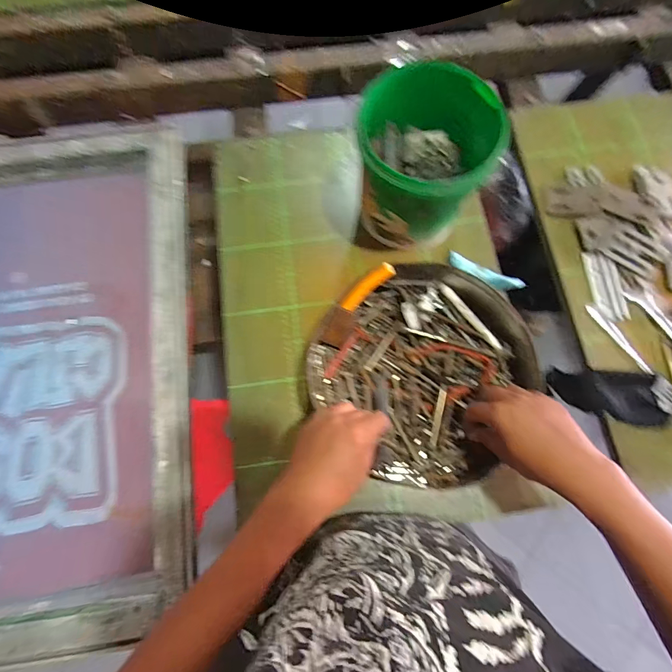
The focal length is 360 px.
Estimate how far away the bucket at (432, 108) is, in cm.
47.4
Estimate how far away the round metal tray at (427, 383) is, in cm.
46.7
